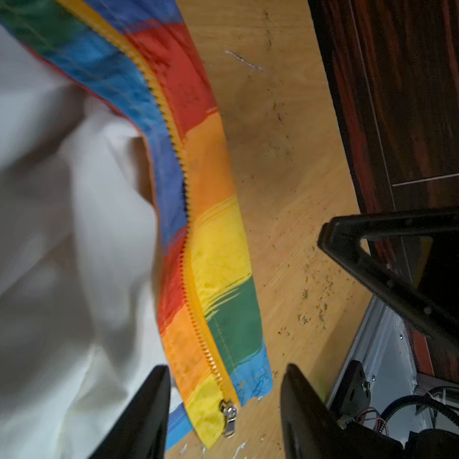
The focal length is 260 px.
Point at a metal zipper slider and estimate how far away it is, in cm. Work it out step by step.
Pixel: (228, 408)
Edge pixels: (227, 400), (232, 436)
Span in pixels = √((232 - 227)² + (436 - 400)²) = 36 px
Actual span ≈ 3.0 cm
Depth = focal length · actual span / span in pixels = 260 · 3.0 / 36 = 21.7 cm
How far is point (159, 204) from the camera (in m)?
0.11
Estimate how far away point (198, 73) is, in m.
0.16
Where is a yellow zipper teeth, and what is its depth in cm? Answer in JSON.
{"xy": [103, 26], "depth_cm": 10.5}
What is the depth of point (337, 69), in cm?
40.1
